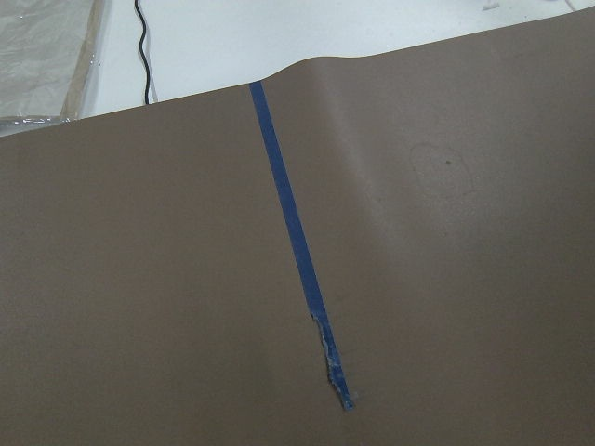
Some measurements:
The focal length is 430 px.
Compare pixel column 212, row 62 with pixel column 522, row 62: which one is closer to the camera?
pixel column 522, row 62
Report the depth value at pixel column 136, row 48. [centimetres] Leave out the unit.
52.6
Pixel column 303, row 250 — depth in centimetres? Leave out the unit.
29.1
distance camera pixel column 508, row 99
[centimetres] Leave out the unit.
33.7
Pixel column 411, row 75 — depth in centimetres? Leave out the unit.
35.2
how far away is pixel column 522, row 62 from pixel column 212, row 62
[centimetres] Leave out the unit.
33.0
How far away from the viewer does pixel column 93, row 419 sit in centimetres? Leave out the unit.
25.3
